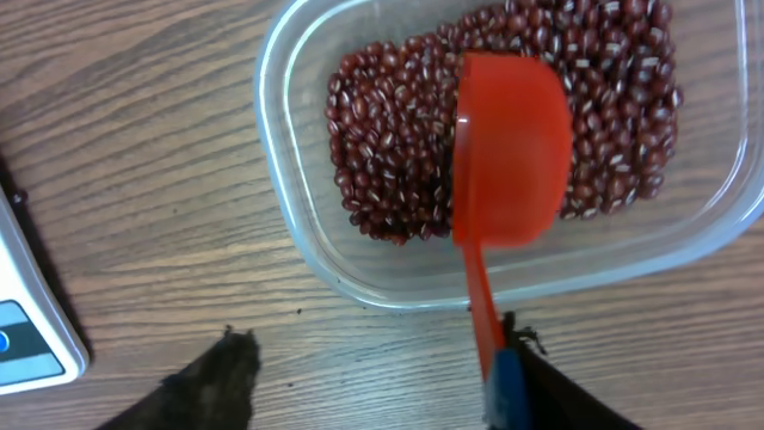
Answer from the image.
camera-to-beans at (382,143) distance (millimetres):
168
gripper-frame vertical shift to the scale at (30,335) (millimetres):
down: 87
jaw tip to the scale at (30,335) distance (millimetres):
243
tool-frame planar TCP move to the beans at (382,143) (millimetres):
right: 1, up: 28
